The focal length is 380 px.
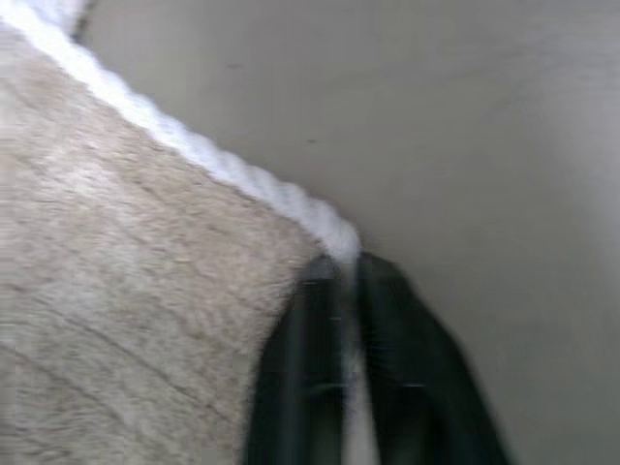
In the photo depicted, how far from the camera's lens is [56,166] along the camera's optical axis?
10.1cm

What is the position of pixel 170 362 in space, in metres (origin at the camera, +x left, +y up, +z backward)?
(0.032, -0.030, -0.088)

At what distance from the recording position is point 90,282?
3.68 inches

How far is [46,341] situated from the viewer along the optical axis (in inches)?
3.49

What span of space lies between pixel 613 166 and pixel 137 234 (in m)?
0.13

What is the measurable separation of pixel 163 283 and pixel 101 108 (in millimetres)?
55

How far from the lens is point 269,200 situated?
102 mm

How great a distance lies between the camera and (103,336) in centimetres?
8.9

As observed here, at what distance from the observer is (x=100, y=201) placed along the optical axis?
0.325 ft

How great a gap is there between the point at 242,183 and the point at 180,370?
0.05 m

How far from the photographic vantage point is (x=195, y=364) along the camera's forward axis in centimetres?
8.8

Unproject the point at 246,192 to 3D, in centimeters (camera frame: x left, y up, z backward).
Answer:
(1.7, 1.1, -10.2)

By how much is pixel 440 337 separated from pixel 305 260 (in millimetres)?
39

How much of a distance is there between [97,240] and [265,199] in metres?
0.04

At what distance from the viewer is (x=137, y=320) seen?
91mm

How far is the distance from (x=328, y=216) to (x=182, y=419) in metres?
0.06

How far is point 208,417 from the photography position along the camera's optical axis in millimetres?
85

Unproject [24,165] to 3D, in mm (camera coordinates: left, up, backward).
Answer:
(76, 18, -101)
